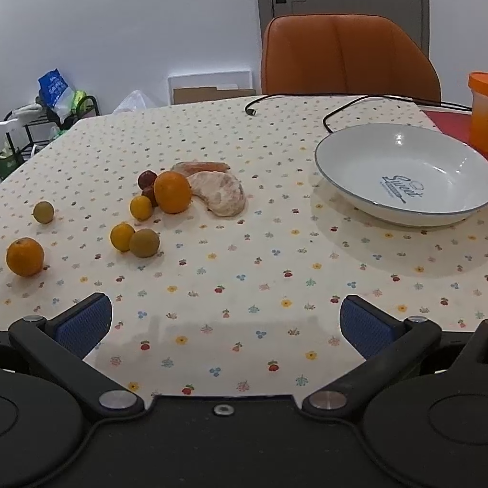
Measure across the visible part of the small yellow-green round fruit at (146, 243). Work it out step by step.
Physical span ≈ 2.8 cm
Edge pixels: (129, 243), (159, 243)
Span in the image = 159 − 129 = 30 px
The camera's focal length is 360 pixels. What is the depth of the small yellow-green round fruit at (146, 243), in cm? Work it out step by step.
Distance from the camera = focal length × physical span / span in the image = 360 × 2.8 / 30 = 33.6 cm
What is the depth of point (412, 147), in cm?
41.4
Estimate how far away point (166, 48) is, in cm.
179.5
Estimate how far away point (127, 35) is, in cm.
177.6
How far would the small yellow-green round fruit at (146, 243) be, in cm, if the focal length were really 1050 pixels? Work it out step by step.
Distance from the camera = focal length × physical span / span in the image = 1050 × 2.8 / 30 = 98.0 cm
